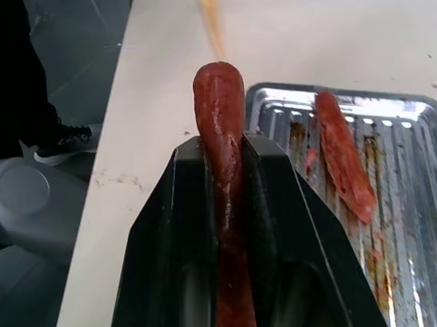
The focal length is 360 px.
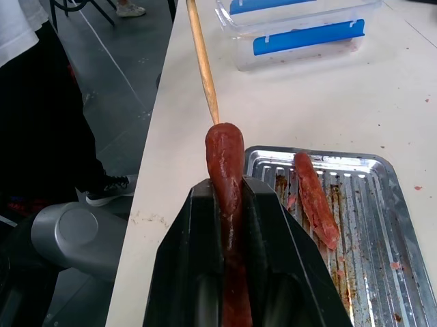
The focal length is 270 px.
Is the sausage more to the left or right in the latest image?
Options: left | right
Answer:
right
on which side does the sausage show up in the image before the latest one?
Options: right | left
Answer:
right
